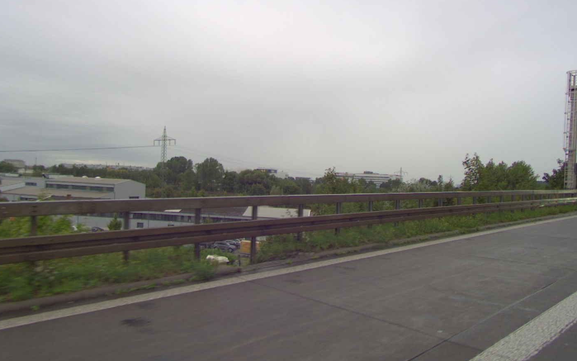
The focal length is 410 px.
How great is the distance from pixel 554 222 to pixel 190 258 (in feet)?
125

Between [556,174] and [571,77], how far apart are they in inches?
620

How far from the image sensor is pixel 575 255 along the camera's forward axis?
8778 millimetres

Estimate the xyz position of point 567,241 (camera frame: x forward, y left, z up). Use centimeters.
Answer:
(1083, -691, -146)

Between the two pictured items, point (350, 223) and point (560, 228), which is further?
point (560, 228)

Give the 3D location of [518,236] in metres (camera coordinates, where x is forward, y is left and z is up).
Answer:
(11.50, -6.11, -1.44)

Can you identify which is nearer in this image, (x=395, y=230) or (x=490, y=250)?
(x=490, y=250)

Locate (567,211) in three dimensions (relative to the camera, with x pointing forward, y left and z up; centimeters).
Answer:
(2100, -1342, -145)

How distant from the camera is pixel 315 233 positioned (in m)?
9.42

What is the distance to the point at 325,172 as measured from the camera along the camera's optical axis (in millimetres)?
25294

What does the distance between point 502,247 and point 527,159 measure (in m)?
79.4

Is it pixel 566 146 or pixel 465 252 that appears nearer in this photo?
pixel 465 252

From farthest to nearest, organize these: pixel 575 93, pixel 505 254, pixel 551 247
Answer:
pixel 575 93 > pixel 551 247 > pixel 505 254

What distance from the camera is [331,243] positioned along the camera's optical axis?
9144 millimetres

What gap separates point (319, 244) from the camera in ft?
29.0

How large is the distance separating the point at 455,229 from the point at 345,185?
40.2ft

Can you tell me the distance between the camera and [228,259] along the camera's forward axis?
1926 inches

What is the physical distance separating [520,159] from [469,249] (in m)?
79.1

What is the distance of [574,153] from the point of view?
105 feet

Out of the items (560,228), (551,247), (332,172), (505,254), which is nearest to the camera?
(505,254)

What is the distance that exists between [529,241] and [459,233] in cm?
172

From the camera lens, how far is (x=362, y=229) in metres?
10.3

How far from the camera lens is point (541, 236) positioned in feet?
38.8
